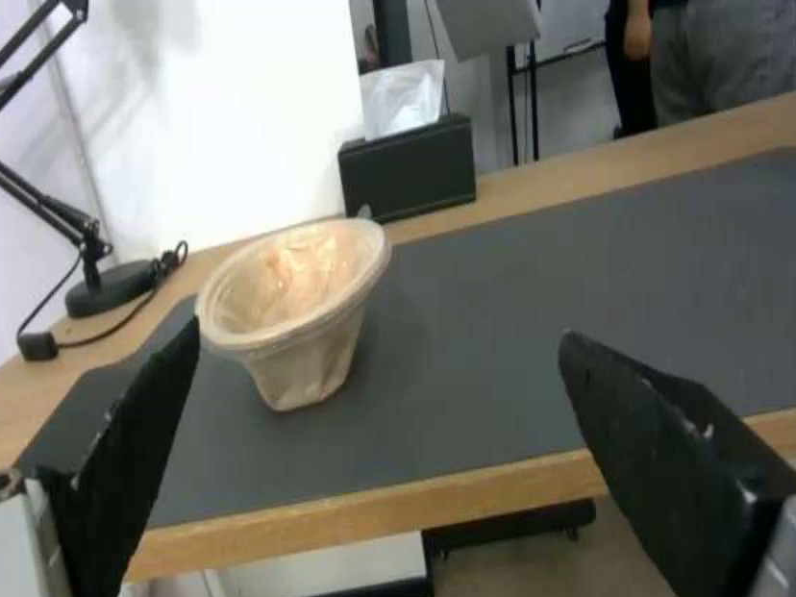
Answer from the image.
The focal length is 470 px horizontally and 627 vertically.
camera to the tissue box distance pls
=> 26.8 inches.
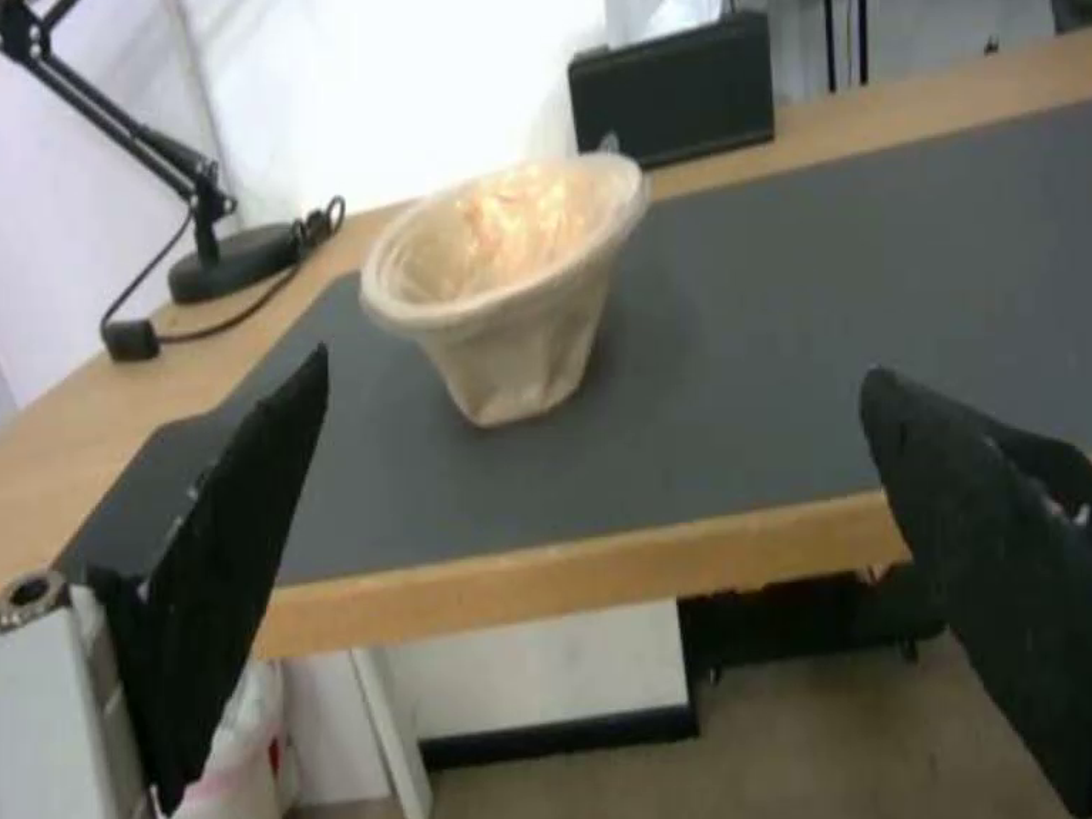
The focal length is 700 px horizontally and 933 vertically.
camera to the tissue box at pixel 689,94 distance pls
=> 26.6 inches.
